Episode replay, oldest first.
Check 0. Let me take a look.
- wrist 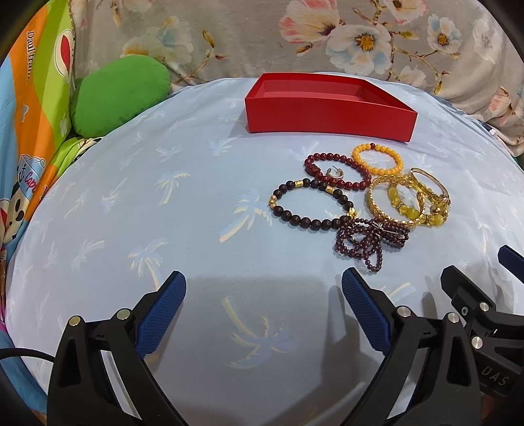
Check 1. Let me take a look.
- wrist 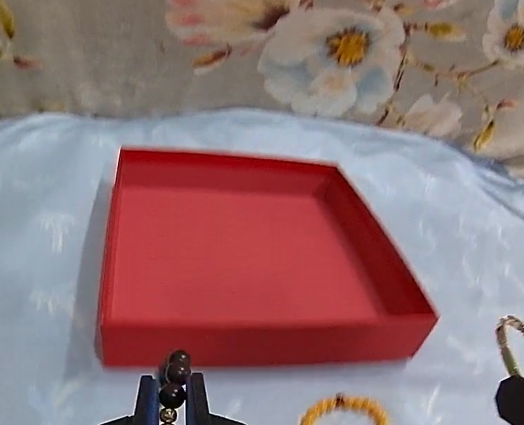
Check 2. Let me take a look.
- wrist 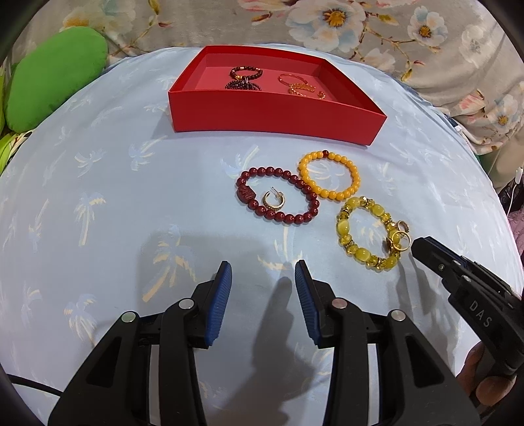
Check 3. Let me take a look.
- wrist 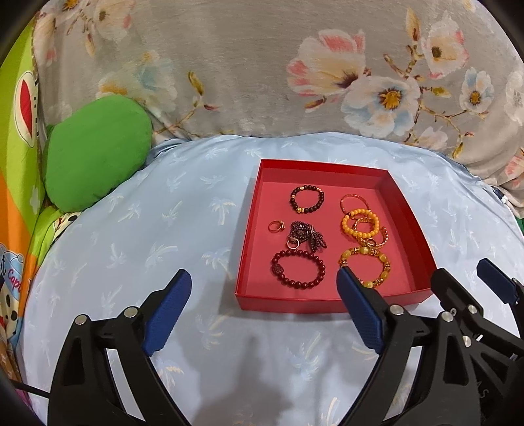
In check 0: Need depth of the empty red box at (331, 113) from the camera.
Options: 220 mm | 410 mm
220 mm
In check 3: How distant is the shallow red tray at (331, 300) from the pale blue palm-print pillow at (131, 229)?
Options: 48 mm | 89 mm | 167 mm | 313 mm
313 mm
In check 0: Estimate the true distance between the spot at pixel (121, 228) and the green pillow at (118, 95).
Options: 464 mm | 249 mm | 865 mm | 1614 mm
464 mm
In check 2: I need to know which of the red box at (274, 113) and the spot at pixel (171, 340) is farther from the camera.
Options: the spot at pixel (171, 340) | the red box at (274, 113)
the red box at (274, 113)
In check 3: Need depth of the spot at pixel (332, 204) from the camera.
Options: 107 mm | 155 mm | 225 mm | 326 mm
326 mm
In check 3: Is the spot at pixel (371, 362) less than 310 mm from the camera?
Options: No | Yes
Yes
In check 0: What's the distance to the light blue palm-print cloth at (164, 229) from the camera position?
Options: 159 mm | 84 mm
159 mm
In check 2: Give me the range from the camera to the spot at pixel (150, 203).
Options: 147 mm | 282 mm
147 mm
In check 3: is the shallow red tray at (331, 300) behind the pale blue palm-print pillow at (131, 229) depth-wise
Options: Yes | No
No
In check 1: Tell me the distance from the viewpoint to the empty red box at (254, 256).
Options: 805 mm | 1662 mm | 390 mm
390 mm
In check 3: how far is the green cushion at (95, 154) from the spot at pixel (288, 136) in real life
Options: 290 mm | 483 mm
483 mm
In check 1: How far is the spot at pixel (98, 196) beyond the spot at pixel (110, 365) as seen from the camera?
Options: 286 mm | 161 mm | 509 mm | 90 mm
161 mm
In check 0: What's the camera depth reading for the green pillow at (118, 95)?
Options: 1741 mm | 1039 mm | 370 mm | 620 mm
370 mm
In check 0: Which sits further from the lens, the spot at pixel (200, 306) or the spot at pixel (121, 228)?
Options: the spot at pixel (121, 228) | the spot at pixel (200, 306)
the spot at pixel (121, 228)
